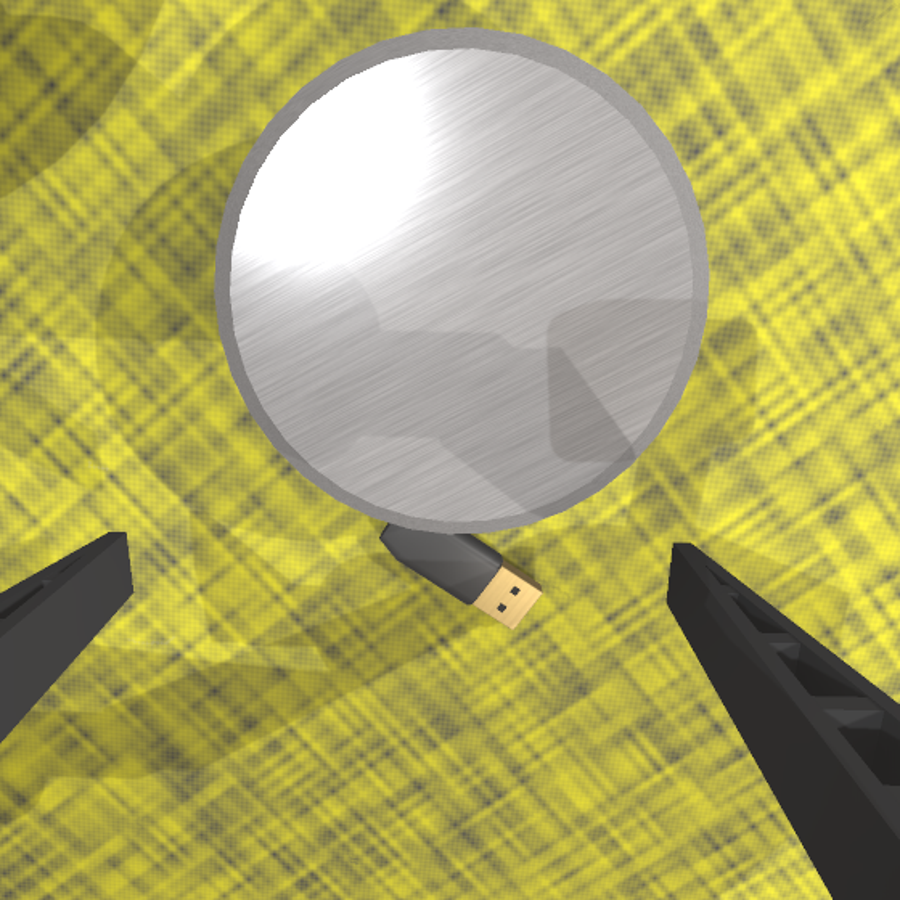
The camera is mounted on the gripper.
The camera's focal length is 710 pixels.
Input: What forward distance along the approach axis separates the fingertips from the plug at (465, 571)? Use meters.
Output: 0.018 meters.
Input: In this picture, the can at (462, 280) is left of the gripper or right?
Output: Right.
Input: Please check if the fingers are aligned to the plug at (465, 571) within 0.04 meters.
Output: Yes.
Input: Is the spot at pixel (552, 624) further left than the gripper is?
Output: No.
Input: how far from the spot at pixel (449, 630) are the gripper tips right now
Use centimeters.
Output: 3.9 centimeters.
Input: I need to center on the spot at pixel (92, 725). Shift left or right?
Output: Left.
